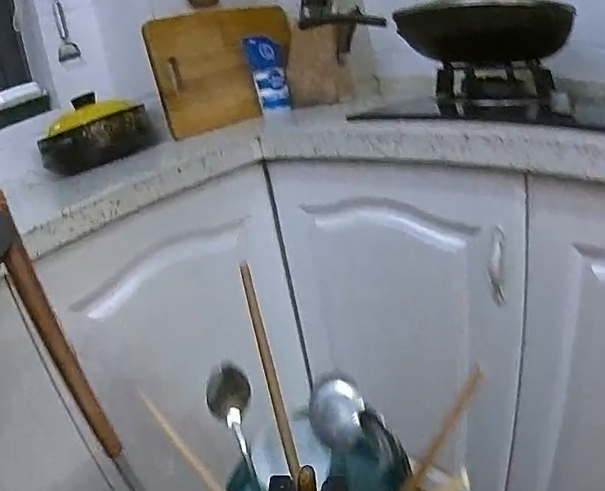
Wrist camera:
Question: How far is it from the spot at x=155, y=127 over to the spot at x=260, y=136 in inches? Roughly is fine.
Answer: 15 in.

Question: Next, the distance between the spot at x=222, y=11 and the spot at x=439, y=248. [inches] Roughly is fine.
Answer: 30 in.

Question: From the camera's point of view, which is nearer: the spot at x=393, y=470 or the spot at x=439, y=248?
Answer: The spot at x=393, y=470.

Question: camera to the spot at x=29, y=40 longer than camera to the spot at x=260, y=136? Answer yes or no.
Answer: Yes.

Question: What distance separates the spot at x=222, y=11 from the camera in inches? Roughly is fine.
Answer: 43 in.

